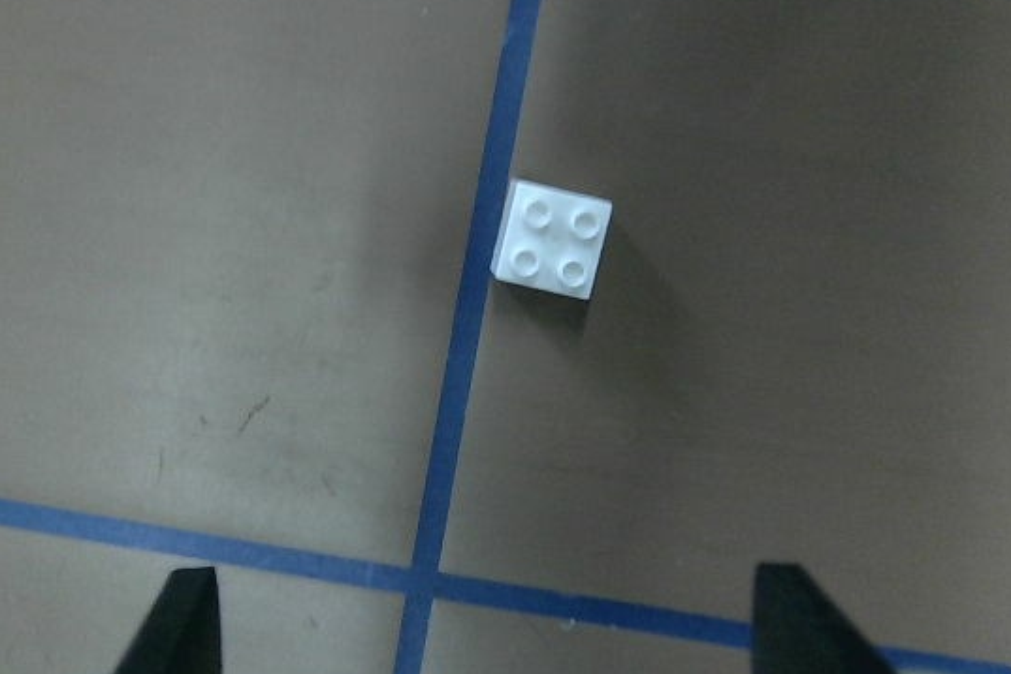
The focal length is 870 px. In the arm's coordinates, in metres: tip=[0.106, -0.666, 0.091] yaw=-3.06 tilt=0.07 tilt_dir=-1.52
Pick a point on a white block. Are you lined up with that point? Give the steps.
White block: at (554, 228)
Spot straight below the gripper: (462, 416)
Gap right in the picture ≈ 0.029 m
Gap up in the picture ≈ 0.063 m
Picture right, in the arm's axes = (cos(yaw), sin(yaw)) = (cos(-3.06), sin(-3.06)) = (-0.997, -0.082)
Picture up, in the arm's axes = (-sin(yaw), cos(yaw)) = (0.082, -0.997)
Move = gap right × picture right + gap up × picture up = 0.029 × (-0.997, -0.082) + 0.063 × (0.082, -0.997) = (-0.024, -0.065) m
Goal = tip + move = (0.106, -0.666) + (-0.024, -0.065) = (0.082, -0.731) m
Length of the move = √((-0.024)² + (-0.065)²) = 0.069 m
Lined up (within 0.02 m)? 0.069 ≥ 0.02, so no
